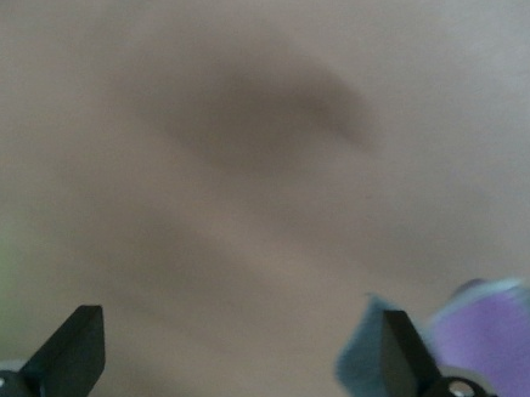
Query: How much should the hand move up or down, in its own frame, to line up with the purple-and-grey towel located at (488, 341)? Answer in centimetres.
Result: 2 cm down
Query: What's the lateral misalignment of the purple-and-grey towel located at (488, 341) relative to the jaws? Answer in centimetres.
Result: 10 cm to the right
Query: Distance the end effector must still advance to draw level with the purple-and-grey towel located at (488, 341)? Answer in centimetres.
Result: 4 cm
